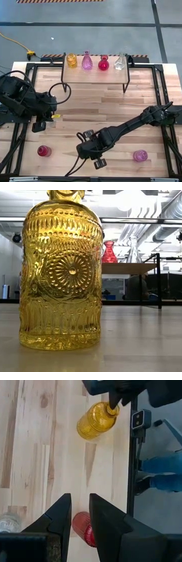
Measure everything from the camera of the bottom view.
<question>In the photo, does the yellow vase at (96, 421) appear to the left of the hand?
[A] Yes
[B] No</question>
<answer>[B]</answer>
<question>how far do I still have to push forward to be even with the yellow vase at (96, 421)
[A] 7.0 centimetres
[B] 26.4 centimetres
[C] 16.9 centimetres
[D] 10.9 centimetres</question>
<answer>[B]</answer>
